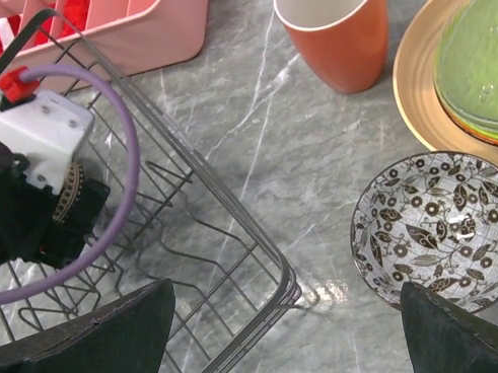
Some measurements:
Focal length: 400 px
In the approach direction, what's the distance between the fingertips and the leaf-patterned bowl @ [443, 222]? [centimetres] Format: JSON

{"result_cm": 13.1}

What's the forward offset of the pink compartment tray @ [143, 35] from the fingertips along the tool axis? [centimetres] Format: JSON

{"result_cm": 35.6}

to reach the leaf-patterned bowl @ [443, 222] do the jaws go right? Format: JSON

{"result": true}

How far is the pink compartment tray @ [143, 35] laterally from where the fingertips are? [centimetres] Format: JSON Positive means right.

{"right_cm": -16.4}

